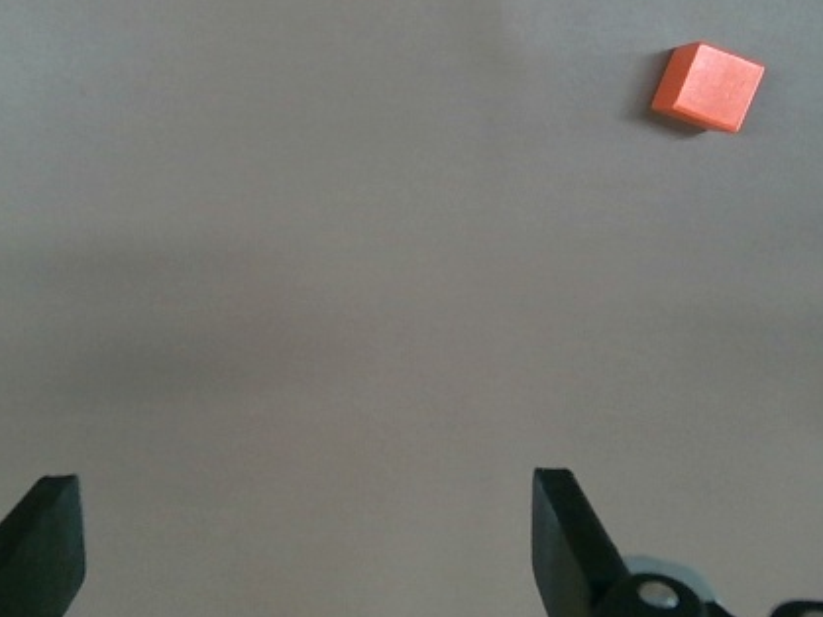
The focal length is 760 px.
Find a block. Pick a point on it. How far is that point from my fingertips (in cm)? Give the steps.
Where the fingertips would meet: at (311, 485), depth ≈ 16.4 cm
Block: at (710, 81), depth ≈ 51.9 cm
Forward = object depth - fingertip depth = 51.9 - 16.4 = 35.5 cm
Right of the fingertips ≈ 25.0 cm
Down from the fingertips ≈ -14.1 cm
Straight-line distance = √(forward² + right² + down²) = √(35.5² + 25.0² + (-14.1)²) = 45.7 cm
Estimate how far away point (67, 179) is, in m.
0.591
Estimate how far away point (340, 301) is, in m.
0.595
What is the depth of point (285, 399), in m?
0.607
